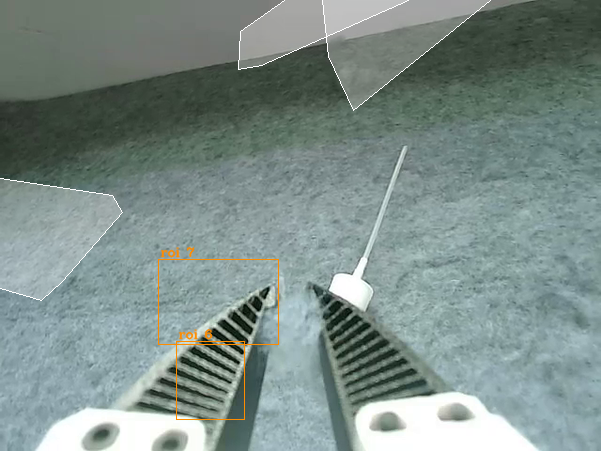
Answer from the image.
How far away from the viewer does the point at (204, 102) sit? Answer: Looks like 41.9 cm.
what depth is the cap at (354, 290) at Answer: It's about 22.1 cm away.
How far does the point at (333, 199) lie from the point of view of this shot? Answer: Depth: 29.4 cm.
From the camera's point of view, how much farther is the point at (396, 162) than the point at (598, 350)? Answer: The gap is 10.8 cm.
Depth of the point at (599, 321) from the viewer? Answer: Around 20.2 cm.
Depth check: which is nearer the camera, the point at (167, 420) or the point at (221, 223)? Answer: Closer: the point at (167, 420)
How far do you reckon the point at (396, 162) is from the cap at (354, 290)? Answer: Estimated: 12.0 cm.
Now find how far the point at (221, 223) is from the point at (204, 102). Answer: Roughly 16.9 cm.
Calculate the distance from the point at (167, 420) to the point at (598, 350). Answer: Looks like 20.1 cm.
